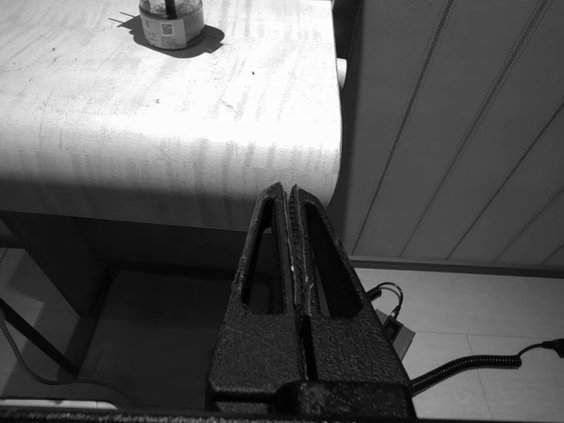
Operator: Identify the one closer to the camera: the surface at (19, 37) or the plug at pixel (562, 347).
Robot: surface at (19, 37)
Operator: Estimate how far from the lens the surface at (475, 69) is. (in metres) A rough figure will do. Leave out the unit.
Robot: 0.54
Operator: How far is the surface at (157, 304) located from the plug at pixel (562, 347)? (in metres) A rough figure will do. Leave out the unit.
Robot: 0.94
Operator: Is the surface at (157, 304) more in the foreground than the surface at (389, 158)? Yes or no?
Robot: no
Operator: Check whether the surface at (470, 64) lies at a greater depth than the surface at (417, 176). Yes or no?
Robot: no
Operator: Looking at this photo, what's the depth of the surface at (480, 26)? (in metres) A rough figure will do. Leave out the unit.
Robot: 0.49
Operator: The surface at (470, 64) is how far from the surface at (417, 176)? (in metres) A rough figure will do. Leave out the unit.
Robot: 0.23
